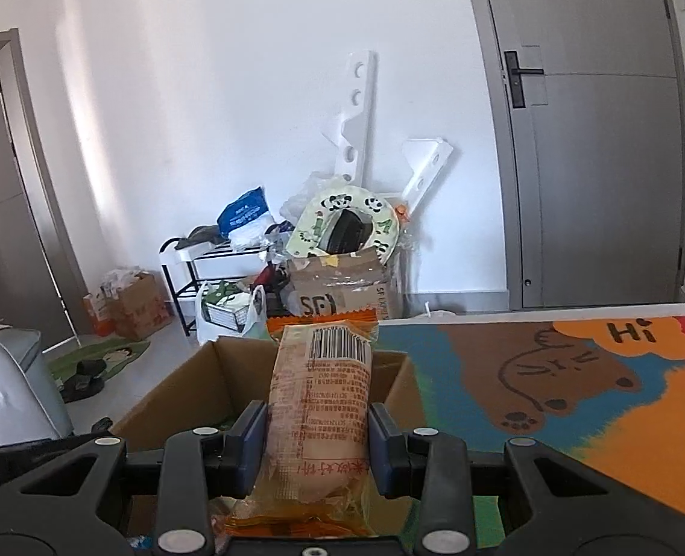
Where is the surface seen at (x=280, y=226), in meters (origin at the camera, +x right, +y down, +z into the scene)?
(-0.250, -0.213, 1.827)

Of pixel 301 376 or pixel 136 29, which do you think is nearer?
pixel 301 376

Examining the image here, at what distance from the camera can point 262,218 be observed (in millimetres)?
2094

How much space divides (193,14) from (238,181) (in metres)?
0.884

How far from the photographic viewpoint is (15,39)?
192.8cm

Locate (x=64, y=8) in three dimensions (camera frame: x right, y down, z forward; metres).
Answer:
(-1.615, -1.654, 1.961)

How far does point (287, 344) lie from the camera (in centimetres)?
15.4

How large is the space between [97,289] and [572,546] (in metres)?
2.974

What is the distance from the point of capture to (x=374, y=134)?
6.035 feet

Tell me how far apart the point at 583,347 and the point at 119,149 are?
2485mm

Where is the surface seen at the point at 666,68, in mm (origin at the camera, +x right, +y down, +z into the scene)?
(1342, -881, 1355)

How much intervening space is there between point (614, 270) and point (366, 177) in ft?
3.886

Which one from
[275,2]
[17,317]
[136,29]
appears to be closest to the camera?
[275,2]

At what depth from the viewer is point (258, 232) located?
2047mm

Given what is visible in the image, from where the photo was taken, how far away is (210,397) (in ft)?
1.072

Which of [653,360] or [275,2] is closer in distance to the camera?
[653,360]

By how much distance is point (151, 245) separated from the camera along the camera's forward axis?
243.5 centimetres

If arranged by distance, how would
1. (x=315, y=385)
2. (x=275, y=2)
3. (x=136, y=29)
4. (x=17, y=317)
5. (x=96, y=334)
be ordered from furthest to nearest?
(x=96, y=334)
(x=17, y=317)
(x=136, y=29)
(x=275, y=2)
(x=315, y=385)

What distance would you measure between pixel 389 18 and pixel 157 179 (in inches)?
56.48

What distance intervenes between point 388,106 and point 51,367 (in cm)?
225.2

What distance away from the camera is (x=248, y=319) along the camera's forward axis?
71.76 inches

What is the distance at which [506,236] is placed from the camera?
1.857 meters
